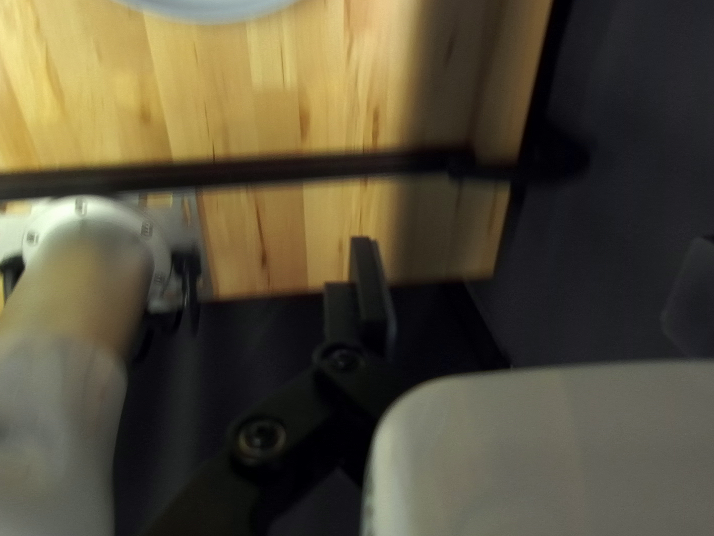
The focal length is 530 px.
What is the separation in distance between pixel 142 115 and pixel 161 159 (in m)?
0.039

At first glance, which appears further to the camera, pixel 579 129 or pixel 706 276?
pixel 579 129

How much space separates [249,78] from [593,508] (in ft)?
1.276

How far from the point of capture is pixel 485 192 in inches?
19.19

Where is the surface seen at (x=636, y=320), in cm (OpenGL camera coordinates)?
(23.0, -4.3, -45.9)

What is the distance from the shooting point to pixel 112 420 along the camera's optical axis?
0.952 feet

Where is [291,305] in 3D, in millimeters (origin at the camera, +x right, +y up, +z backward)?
(-96, -55, -768)

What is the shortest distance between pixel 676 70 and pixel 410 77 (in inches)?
7.30

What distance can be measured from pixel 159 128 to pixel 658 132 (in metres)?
0.380

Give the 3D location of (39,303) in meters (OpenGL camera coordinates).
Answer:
(-0.196, -0.022, -0.310)

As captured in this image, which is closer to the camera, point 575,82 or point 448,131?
point 448,131

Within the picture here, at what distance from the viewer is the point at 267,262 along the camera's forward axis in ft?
1.626

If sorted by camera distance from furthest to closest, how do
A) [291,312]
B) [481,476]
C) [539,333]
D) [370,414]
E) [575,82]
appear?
1. [291,312]
2. [539,333]
3. [575,82]
4. [370,414]
5. [481,476]

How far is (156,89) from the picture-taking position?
1.269ft

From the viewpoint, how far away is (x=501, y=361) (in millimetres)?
681

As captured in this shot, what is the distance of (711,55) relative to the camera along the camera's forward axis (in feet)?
1.212

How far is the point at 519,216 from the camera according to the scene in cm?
60.4

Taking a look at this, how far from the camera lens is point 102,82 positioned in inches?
14.84

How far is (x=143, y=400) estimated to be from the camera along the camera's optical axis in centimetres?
64.2

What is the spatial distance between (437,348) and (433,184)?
13.29 inches

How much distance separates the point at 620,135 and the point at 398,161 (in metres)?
0.179

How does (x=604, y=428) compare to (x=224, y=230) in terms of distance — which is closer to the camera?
(x=604, y=428)

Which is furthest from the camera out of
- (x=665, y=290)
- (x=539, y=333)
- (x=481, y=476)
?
(x=539, y=333)
